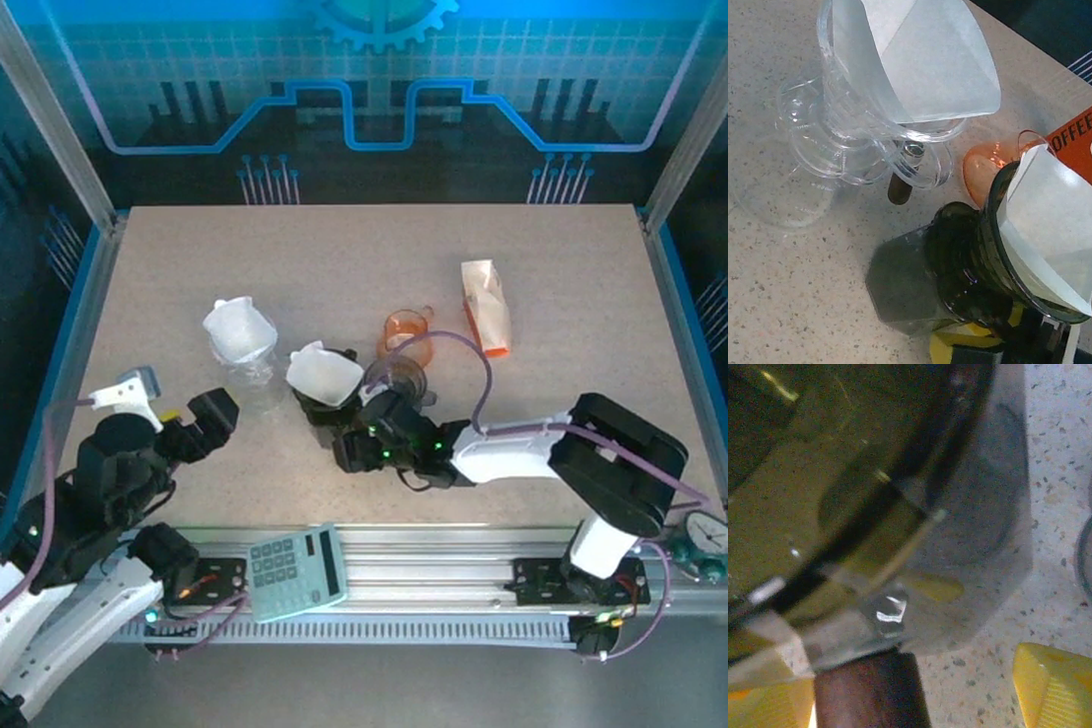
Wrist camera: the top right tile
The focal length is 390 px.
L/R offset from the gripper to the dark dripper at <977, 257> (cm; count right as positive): 4.8
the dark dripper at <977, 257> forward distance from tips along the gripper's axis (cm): 12.1
